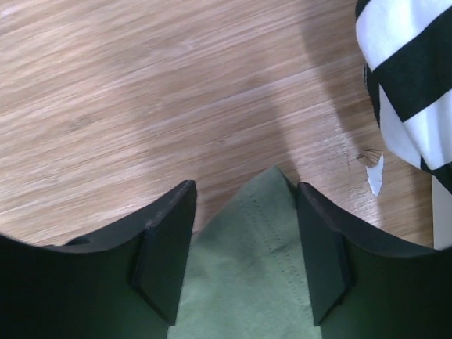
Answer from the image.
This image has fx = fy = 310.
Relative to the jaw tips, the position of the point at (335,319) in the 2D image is lower.
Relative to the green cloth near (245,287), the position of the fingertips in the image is higher.
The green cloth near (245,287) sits 5.8 cm from the gripper's fingertips.
